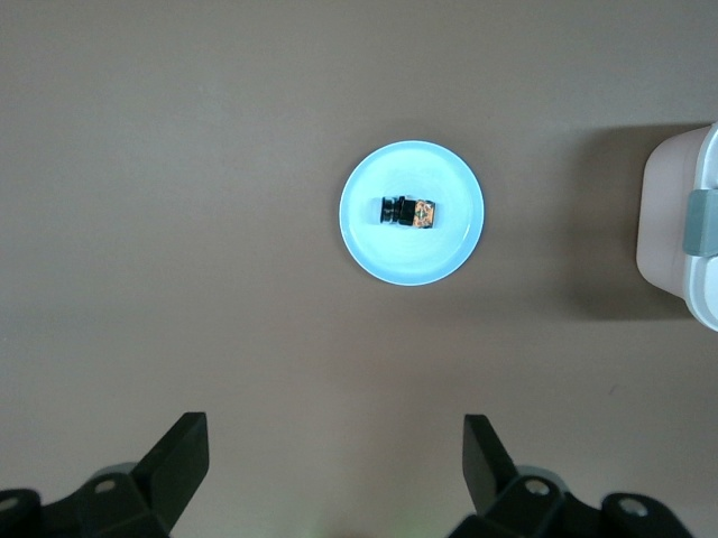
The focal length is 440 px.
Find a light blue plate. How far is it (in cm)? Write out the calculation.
Pixel: (412, 168)
Edge pixels: (339, 213), (484, 213)
Apparent size = 484 − 339 = 145 px
Real size ≈ 18.7 cm
Distance from the camera = focal length × real size ÷ apparent size = 440 × 18.7 ÷ 145 = 56.7 cm
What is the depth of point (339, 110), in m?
0.556
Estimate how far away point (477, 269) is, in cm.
59.2
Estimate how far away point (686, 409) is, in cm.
62.4
